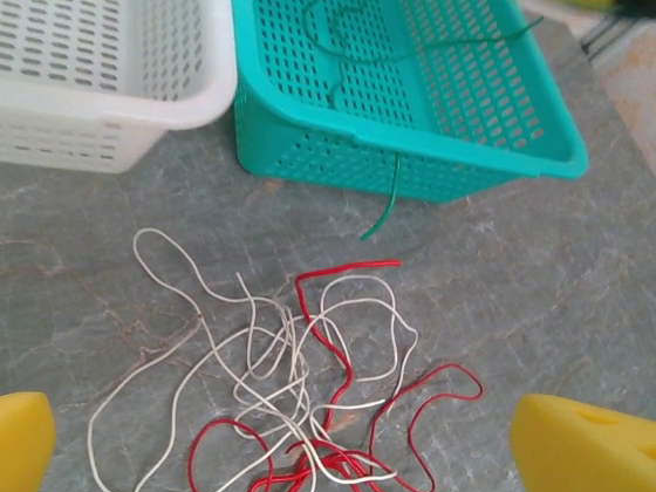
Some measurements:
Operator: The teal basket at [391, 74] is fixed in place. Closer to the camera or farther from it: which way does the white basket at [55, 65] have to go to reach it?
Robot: farther
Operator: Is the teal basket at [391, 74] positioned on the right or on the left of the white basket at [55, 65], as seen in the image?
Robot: right
